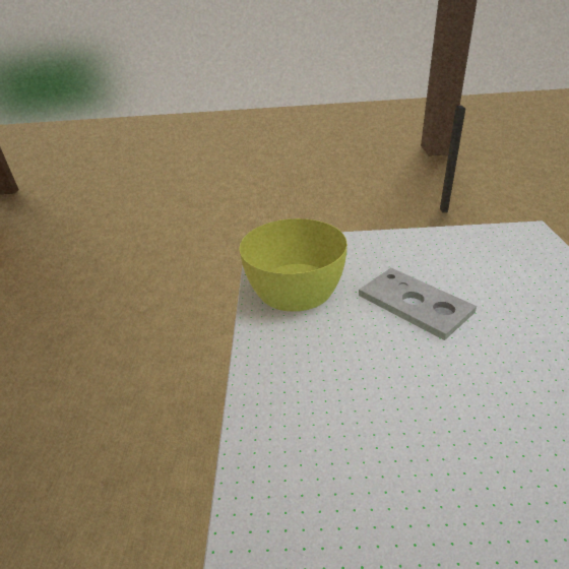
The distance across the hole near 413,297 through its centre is 3.9 centimeters.
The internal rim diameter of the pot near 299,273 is 19.3 centimeters.
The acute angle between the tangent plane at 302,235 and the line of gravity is 9°.
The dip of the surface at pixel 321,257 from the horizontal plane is 69°.
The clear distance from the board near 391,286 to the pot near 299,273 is 4.0 centimeters.
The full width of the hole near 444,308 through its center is 3.7 centimeters.
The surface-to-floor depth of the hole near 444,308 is 1.3 centimeters.
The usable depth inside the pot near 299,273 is 9.3 centimeters.
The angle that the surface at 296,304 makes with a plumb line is 22°.
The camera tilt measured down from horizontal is 36°.
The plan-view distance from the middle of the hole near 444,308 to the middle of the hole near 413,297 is 5.6 centimeters.
